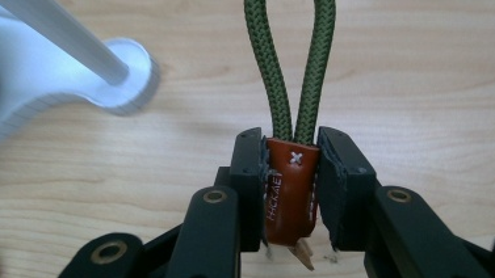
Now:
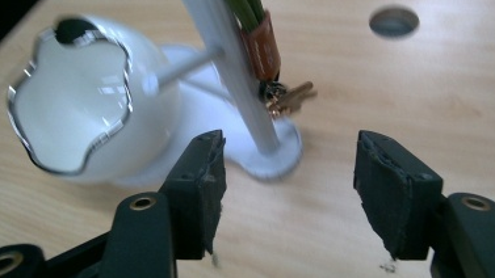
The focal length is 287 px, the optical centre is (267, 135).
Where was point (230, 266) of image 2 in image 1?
[99, 207]
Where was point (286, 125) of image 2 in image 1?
[132, 48]
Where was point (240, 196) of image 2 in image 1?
[99, 134]
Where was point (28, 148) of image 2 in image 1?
out of view
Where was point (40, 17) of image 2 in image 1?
out of view
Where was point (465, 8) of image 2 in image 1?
out of view
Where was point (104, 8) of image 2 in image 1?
out of view
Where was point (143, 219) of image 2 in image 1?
on the gripper
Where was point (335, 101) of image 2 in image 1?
[188, 13]
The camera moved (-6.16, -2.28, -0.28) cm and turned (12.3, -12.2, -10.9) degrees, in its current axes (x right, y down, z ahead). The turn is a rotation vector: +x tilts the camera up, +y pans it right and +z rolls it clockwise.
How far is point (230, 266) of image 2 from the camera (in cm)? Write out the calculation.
Match in image 1: (99, 207)
Lens distortion: small
Without the rotation = (99, 207) rotated by (-12.3, 12.2, 10.9) degrees = (150, 238)
Disparity in x = 150 − 230 = -80 px
Pixels from centre = 150 − 267 = -117 px
Depth = (focal length × move right − pixels from centre × move ahead) ÷ disparity = (287 × (-6.16) − (-117) × (-0.28)) ÷ (-80) = (-1767.92 − 32.76) ÷ (-80) = -1800.68 ÷ (-80) = 22.5 cm
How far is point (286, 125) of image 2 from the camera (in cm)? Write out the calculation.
Match in image 1: (132, 48)
Lens distortion: small
Without the rotation = (132, 48) rotated by (-12.3, 12.2, 10.9) degrees = (216, 100)
Disparity in x = 216 − 286 = -70 px
Pixels from centre = 216 − 267 = -51 px
Depth = (focal length × move right − pixels from centre × move ahead) ÷ disparity = (287 × (-6.16) − (-51) × (-0.28)) ÷ (-70) = (-1767.92 − 14.28) ÷ (-70) = -1782.2 ÷ (-70) = 25.5 cm
